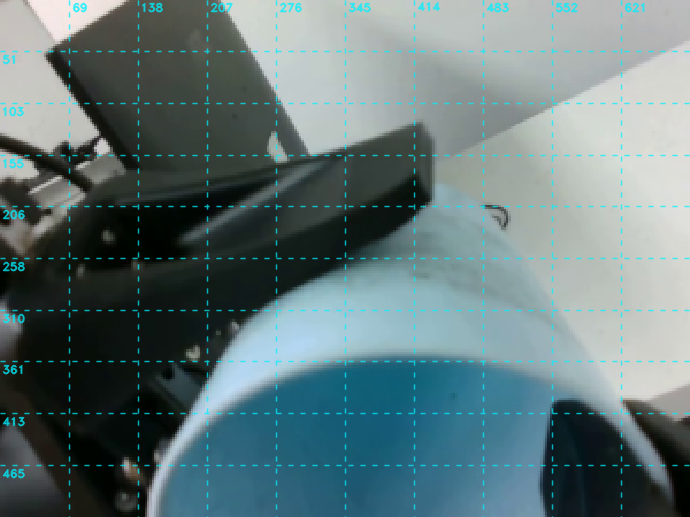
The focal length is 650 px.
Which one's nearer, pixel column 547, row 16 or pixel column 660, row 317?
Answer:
Pixel column 660, row 317 is closest.
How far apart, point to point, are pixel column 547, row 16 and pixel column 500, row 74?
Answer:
About 3.7 in apart.
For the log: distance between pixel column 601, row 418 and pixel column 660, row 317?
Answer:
approx 18.8 in
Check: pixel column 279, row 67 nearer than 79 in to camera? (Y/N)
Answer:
Y
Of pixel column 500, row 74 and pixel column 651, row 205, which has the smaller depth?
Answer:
Pixel column 651, row 205 is the nearer one.
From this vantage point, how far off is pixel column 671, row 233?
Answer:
Its depth is about 23.1 in.
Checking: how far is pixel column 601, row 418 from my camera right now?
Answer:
Its depth is about 4.0 in.
